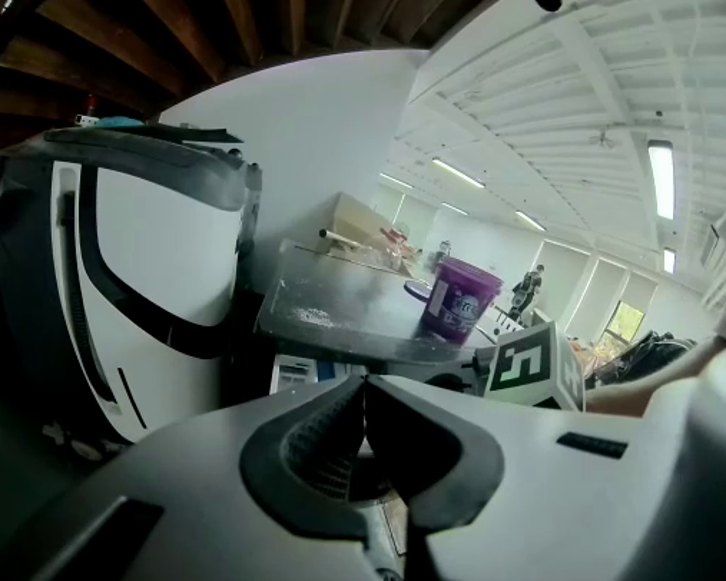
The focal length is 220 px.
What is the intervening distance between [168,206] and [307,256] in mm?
425

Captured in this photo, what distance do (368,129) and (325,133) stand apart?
1.090 feet

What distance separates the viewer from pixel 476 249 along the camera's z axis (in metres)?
5.548

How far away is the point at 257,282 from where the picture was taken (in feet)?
5.472

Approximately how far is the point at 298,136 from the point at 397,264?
1.125 metres

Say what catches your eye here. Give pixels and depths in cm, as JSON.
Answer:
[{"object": "purple detergent tub", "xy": [460, 299], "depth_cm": 46.2}]

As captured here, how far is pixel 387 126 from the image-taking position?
1405 millimetres

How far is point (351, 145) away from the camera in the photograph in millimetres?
1401

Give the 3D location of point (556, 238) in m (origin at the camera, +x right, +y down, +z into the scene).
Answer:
(4.726, -1.183, 4.176)

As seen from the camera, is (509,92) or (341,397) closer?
(341,397)

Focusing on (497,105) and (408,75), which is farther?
(497,105)

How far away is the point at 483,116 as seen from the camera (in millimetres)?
1887

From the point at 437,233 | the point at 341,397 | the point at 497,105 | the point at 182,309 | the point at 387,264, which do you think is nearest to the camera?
the point at 341,397

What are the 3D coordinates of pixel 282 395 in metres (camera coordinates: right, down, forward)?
(-0.034, 0.046, 0.087)

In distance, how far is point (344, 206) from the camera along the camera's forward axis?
4.945 feet

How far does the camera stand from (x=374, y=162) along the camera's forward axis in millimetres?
1521

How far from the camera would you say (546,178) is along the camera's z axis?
250.0 cm

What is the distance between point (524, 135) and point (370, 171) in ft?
6.821
